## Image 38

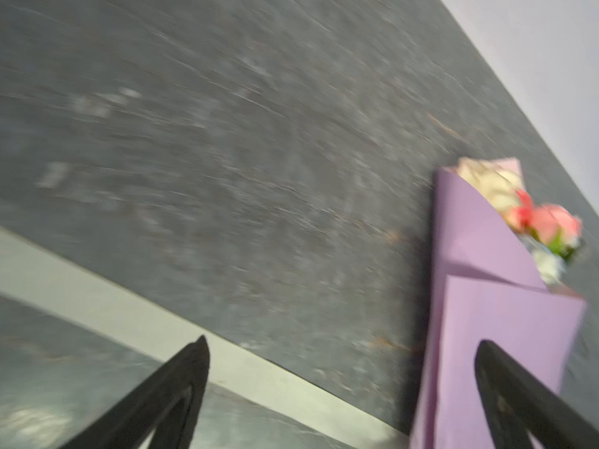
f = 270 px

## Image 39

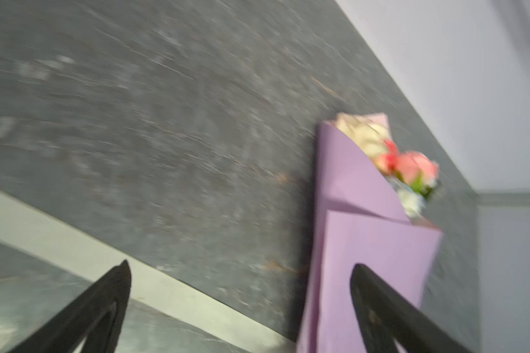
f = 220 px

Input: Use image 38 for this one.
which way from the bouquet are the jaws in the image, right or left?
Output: left
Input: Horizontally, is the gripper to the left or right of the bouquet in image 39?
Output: left
